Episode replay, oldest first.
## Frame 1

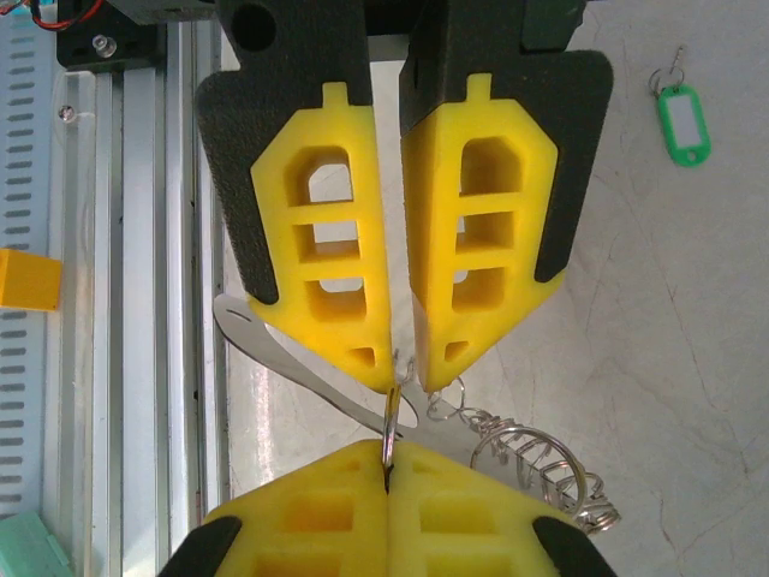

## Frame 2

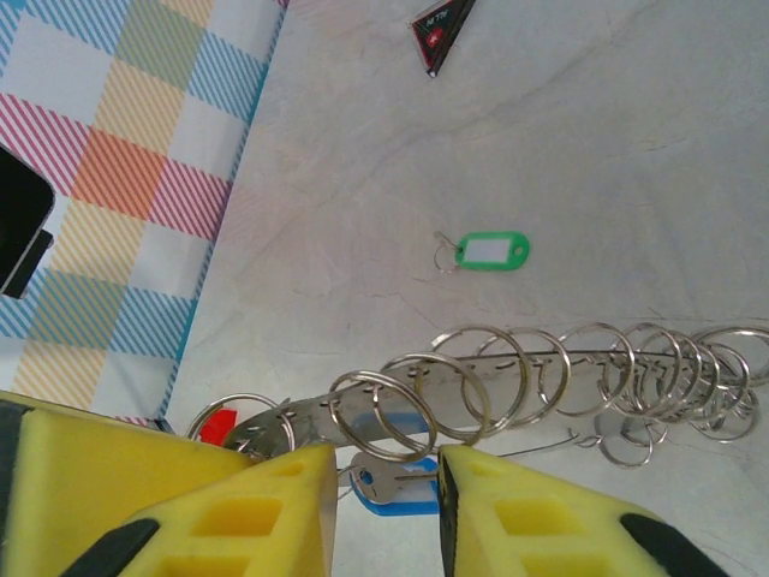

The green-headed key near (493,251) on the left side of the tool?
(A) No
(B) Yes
A
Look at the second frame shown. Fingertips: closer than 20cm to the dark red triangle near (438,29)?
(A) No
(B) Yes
A
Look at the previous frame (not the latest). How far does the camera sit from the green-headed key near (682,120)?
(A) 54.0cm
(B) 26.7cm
B
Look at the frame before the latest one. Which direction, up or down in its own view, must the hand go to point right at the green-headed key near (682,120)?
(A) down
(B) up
B
